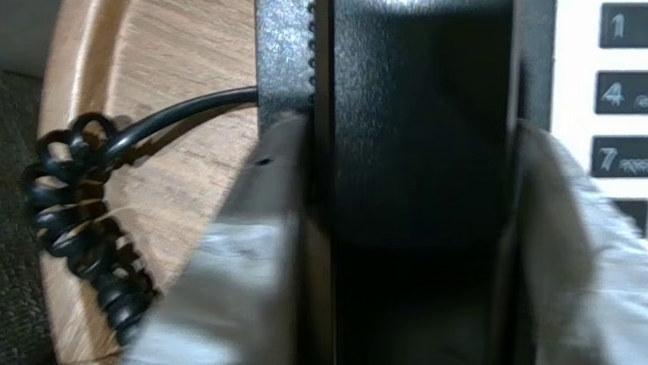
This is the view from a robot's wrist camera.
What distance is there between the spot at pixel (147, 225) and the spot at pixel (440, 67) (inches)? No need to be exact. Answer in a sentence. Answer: The actual distance between the spot at pixel (147, 225) and the spot at pixel (440, 67) is close to 5 in.
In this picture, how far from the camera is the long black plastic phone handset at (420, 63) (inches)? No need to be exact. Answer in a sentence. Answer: In this image, the depth of the long black plastic phone handset at (420, 63) is roughly 3 in.
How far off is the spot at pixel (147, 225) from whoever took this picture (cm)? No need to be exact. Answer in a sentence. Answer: The distance from the camera to the spot at pixel (147, 225) is 19 cm.
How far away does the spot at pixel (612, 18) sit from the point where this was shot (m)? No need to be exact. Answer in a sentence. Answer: The camera sees the spot at pixel (612, 18) at a depth of 0.13 m.
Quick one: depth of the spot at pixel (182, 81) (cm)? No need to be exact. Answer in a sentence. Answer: The spot at pixel (182, 81) lies at roughly 18 cm from the camera.
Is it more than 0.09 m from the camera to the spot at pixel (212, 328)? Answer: No
